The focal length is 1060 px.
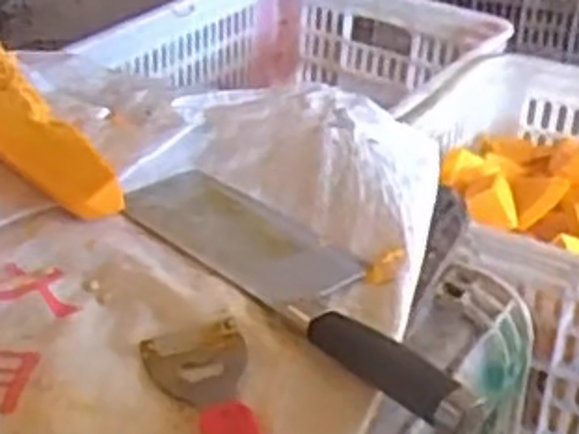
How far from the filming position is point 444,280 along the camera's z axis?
2.362ft

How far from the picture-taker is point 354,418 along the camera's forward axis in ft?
1.944

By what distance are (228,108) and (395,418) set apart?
339mm

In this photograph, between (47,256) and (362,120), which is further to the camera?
(362,120)

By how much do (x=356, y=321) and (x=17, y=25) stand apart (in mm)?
1541

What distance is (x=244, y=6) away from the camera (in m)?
1.455

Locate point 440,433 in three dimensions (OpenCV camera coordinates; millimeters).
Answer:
(85, 122, 600)

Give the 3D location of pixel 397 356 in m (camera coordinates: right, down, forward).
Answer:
(0.062, 0.081, 0.613)

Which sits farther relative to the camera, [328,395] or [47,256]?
[47,256]

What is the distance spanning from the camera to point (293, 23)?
1.497 m

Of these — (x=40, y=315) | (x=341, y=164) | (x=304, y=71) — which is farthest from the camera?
(x=304, y=71)

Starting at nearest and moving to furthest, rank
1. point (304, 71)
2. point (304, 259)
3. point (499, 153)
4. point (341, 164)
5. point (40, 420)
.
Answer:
point (40, 420)
point (304, 259)
point (341, 164)
point (499, 153)
point (304, 71)

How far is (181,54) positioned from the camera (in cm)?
136.6

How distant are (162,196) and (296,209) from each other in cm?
9.7

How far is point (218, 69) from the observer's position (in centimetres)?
147.3

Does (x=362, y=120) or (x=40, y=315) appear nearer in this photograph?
(x=40, y=315)

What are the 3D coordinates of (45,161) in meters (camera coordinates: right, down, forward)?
(-0.169, -0.039, 0.728)

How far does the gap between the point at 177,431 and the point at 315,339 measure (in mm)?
112

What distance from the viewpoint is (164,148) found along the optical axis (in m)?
0.800

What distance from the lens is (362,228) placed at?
730 mm

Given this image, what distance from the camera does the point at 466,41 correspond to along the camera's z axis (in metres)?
1.364

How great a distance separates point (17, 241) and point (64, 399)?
16.4 centimetres

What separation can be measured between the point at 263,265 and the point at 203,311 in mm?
63
